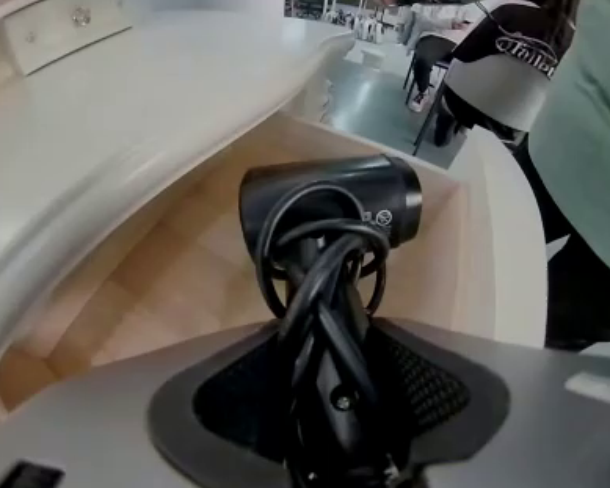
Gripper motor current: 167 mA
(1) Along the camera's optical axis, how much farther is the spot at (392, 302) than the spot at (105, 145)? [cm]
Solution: Approximately 9.9 cm.
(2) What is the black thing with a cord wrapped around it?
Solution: A hair dryer
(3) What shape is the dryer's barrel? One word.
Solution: Cylindrical
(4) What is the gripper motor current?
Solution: The gripper motor current is 167 mA.
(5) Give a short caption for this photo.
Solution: Gripper with a hair dryer at an open drawer
